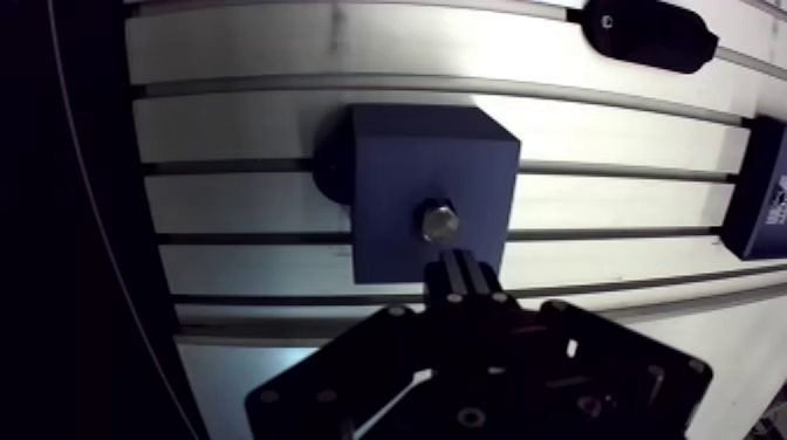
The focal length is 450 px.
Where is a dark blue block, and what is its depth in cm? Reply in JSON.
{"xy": [436, 151], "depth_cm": 19.2}
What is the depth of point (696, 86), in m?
0.252
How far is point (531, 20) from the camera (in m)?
0.231
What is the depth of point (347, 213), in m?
0.280
